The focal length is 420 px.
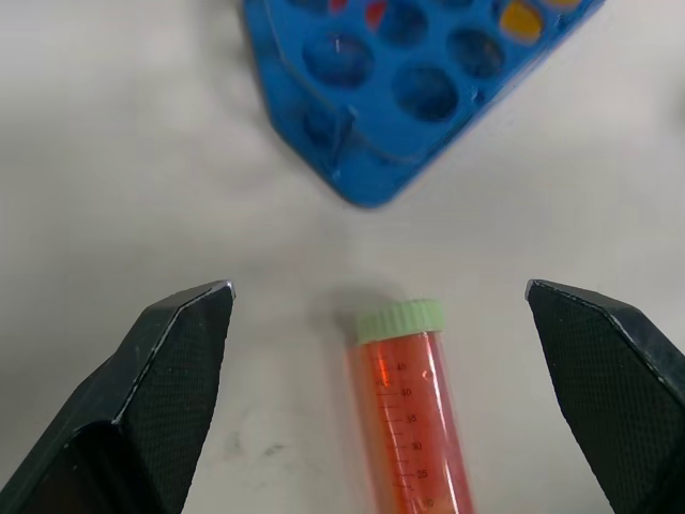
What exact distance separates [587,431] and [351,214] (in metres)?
0.132

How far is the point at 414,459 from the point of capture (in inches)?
6.18

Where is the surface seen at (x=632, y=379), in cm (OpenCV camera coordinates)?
(4.6, 1.9, 6.6)

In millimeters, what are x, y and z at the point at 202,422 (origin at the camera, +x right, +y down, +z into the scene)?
(-26, 31, 79)

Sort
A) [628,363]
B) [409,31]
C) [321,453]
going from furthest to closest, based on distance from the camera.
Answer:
[409,31]
[321,453]
[628,363]

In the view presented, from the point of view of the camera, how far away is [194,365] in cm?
7.7

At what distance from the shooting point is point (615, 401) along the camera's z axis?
0.228ft

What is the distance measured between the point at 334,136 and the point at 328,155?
0.012 metres

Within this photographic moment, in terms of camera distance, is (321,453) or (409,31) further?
(409,31)

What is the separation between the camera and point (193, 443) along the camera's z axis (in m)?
0.075

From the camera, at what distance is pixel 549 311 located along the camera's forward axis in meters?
0.092

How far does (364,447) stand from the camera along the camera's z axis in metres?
0.162

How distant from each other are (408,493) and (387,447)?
0.017 meters

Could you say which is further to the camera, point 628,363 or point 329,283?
point 329,283

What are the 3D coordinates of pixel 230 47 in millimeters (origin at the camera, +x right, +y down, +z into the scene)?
(-55, -105, 206)

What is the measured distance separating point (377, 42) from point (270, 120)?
0.194ft

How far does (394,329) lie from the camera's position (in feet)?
0.538

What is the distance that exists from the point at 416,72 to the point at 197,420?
0.535ft

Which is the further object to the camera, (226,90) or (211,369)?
(226,90)

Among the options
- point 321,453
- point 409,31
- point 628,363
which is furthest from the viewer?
point 409,31

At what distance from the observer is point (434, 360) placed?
0.162m

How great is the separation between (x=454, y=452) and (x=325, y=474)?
0.158 feet

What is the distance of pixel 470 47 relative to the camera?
0.638 ft
